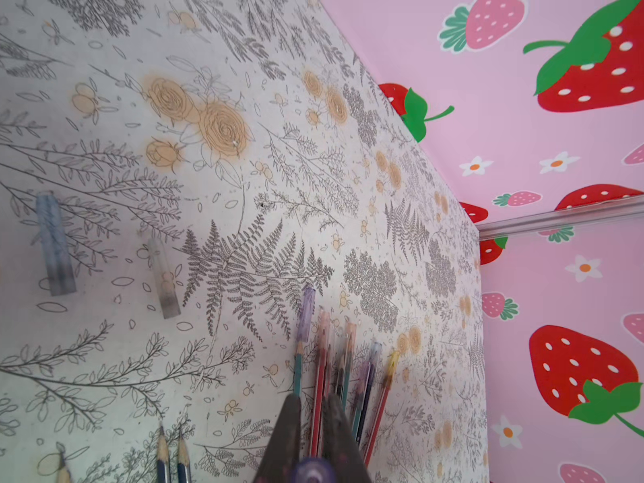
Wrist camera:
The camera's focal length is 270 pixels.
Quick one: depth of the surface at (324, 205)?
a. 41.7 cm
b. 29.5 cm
b.
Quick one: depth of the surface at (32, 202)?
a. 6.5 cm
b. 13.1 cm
b.
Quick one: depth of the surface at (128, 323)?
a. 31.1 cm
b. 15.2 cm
b.
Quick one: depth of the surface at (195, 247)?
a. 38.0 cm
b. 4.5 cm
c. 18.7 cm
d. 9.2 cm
c.
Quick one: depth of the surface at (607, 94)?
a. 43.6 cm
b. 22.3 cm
a.
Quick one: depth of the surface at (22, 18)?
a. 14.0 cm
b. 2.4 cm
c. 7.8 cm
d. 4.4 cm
a.
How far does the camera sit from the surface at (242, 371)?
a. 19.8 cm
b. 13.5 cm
a.
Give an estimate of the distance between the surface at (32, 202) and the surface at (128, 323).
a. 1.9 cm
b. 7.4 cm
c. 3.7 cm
b.
